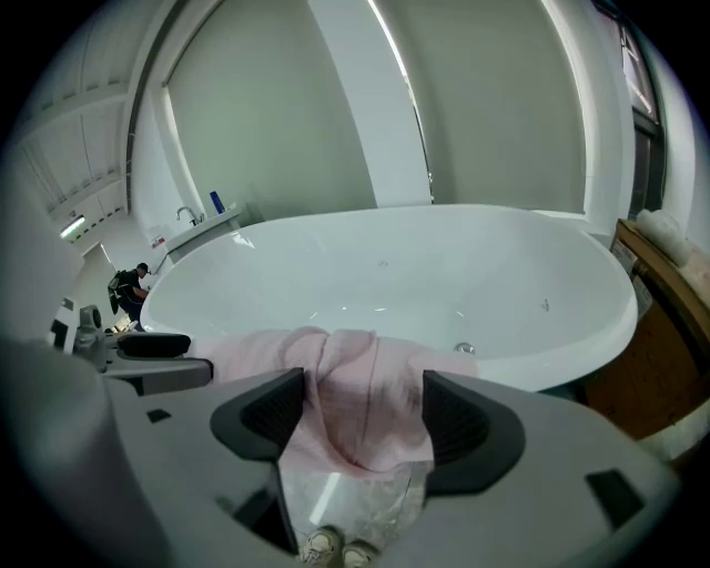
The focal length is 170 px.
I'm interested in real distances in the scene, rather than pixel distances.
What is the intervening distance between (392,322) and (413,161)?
2.015ft

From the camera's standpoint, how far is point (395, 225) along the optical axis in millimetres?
605

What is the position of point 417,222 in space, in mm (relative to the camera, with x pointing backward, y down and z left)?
(-574, -246, -223)

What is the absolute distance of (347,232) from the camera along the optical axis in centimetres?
67.7

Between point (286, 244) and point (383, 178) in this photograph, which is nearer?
point (383, 178)

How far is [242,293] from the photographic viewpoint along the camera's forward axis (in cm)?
69.1

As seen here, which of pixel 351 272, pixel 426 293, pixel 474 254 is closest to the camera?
pixel 474 254

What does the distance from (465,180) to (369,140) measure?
1.430 feet

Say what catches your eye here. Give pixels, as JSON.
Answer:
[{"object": "cloth", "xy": [355, 387]}]

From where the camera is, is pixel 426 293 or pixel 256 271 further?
pixel 256 271

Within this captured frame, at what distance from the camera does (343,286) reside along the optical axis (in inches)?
29.48

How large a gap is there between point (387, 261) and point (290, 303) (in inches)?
19.37

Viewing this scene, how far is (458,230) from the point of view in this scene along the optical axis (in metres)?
0.53

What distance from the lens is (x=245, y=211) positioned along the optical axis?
102.4cm

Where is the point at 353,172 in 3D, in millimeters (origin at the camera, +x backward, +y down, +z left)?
(-691, -547, 19)

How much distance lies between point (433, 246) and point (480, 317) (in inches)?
12.51

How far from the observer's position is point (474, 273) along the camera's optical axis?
53.6 cm

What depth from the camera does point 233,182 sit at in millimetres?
901
